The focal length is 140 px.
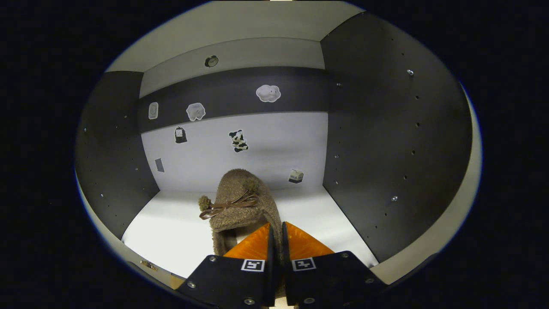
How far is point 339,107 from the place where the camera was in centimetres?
24.1

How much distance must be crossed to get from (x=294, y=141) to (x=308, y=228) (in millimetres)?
220

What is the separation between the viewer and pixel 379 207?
0.141m

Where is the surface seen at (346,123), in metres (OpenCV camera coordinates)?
(0.133, -0.073, 0.226)

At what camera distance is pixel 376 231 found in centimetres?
13.6

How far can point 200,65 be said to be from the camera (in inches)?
8.76

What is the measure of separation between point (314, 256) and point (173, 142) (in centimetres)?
38.5

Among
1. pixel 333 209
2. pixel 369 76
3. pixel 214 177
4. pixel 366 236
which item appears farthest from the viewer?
pixel 214 177

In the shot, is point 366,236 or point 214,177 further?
point 214,177

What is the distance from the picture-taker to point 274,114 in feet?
0.960

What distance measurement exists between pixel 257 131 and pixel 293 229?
24.5cm

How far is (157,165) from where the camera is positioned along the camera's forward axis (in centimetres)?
30.3

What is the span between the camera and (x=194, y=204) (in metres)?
0.297

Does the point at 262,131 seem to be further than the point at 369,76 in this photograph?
Yes

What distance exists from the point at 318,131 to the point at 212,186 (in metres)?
0.324

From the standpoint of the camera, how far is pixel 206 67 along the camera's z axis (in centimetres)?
22.8

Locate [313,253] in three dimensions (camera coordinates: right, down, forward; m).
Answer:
(0.027, 0.076, 0.072)

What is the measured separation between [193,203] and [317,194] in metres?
0.330

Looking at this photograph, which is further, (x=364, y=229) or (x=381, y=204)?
(x=364, y=229)

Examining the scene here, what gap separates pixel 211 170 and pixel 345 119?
337 millimetres

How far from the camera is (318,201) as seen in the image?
30.5 centimetres

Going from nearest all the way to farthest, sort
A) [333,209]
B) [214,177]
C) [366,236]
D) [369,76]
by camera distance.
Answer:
[369,76] < [366,236] < [333,209] < [214,177]

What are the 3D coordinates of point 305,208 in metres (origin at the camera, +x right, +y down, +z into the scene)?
(0.067, 0.130, 0.286)
